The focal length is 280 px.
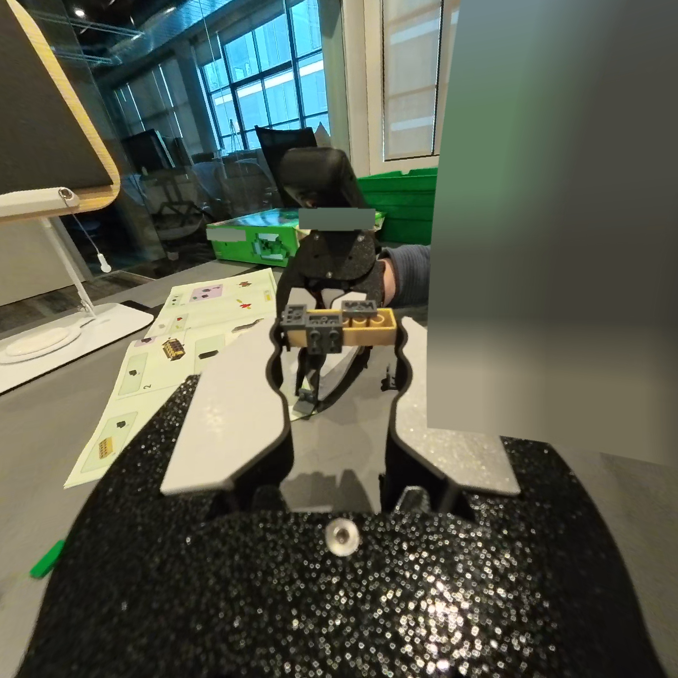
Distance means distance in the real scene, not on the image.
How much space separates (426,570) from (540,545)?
0.024 metres

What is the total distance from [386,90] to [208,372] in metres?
4.914

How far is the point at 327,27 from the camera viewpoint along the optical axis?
11.081 ft

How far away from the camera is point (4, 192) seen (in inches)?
11.84

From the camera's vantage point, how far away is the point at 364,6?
10.998 feet

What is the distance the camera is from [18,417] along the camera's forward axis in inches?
10.17

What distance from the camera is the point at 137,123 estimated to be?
464.4 centimetres

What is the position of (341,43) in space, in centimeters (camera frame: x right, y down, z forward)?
(2.8, -354.6, 341.4)

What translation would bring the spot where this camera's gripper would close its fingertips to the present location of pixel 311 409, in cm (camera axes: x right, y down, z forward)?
(-2.2, 6.5, 8.2)

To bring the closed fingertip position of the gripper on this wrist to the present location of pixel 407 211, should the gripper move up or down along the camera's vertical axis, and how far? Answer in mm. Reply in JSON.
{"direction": "up", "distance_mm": 250}

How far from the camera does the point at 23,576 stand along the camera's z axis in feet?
0.490

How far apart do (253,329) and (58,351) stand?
1.276 ft

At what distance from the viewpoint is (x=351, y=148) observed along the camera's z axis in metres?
3.853

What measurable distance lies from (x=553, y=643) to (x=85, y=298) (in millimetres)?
553

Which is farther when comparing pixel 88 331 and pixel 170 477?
pixel 88 331

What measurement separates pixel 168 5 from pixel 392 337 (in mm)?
5896

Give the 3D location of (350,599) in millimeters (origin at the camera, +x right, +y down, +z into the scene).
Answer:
(2, 39, 43)

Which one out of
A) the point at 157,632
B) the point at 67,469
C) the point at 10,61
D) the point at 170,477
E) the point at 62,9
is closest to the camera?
the point at 157,632

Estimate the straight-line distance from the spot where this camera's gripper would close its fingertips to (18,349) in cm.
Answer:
44.5

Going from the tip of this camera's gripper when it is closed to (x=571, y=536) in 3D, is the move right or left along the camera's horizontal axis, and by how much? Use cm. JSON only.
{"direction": "right", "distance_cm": 4.4}

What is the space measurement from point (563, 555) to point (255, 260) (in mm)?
615

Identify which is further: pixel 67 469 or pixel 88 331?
pixel 88 331

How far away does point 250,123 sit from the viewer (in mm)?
4914

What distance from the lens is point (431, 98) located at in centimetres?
349.5

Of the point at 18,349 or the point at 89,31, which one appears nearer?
the point at 18,349

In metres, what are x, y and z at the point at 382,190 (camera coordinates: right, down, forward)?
(0.090, -0.309, 0.593)

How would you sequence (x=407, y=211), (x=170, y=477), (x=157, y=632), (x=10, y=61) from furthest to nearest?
(x=407, y=211) → (x=10, y=61) → (x=170, y=477) → (x=157, y=632)
